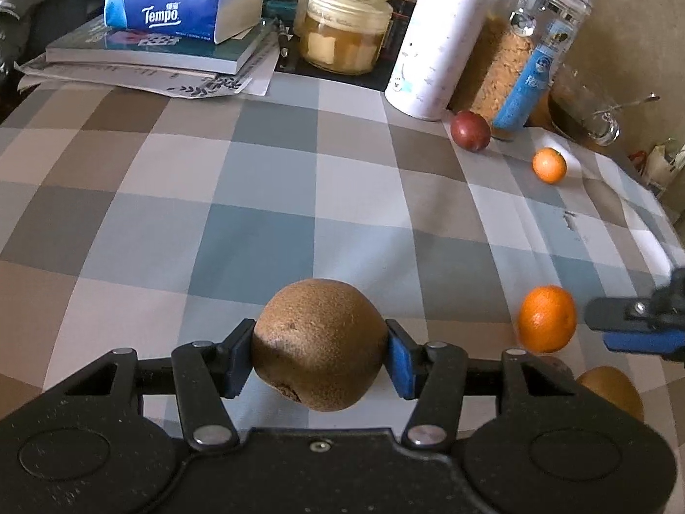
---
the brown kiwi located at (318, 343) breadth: 4.8 centimetres
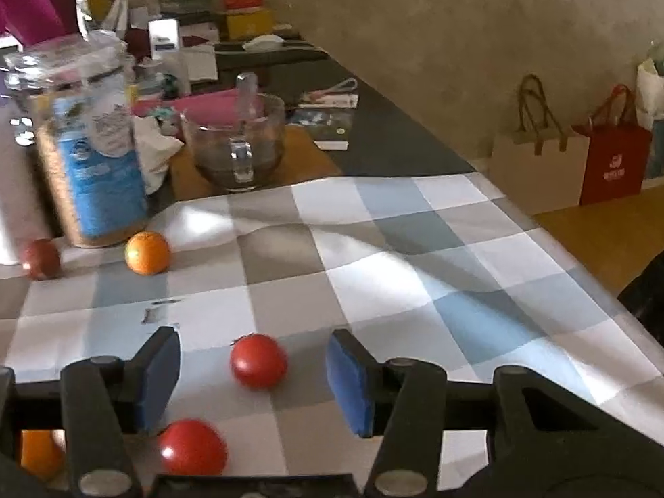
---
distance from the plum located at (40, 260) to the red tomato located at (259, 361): 23.2 centimetres
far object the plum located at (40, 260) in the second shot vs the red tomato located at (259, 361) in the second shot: the plum
